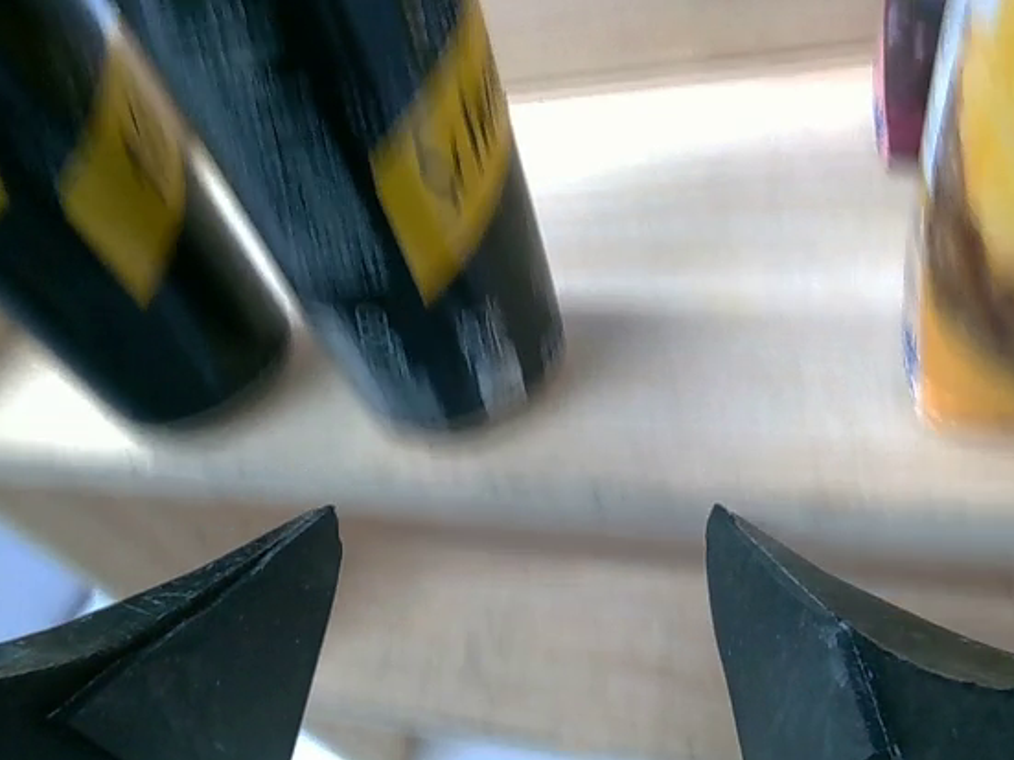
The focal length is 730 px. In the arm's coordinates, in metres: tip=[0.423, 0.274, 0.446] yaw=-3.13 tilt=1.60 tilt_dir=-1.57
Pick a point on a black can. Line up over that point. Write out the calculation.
Black can: pixel (352, 118)
Going straight down, the gripper lands at: (526, 543)
Gap right in the picture: about -0.007 m
Gap up in the picture: about 0.026 m
Picture right, in the arm's axes = (cos(yaw), sin(yaw)) = (cos(-3.13), sin(-3.13)) = (-1.000, -0.012)
Picture up, in the arm's axes = (-sin(yaw), cos(yaw)) = (0.012, -1.000)
Move = gap right * picture right + gap up * picture up = -0.007 * (-1.000, -0.012) + 0.026 * (0.012, -1.000) = (0.007, -0.026) m
Goal = tip + move = (0.423, 0.274) + (0.007, -0.026) = (0.430, 0.248) m
Distance to move = sqrt(0.007^2 + (-0.026)^2) = 0.027 m
Already lined up (within 0.02 m)? 0.027 >= 0.02, so no
